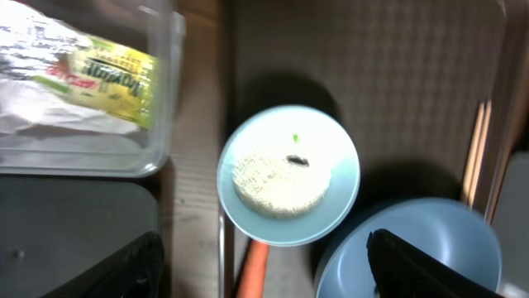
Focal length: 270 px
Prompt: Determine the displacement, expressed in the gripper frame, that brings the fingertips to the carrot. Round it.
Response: 1cm left, 16cm down and 12cm forward.

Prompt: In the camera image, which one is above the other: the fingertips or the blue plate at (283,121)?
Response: The blue plate at (283,121).

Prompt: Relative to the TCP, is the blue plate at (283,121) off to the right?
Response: Yes.

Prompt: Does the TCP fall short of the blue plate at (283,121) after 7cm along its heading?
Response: Yes.

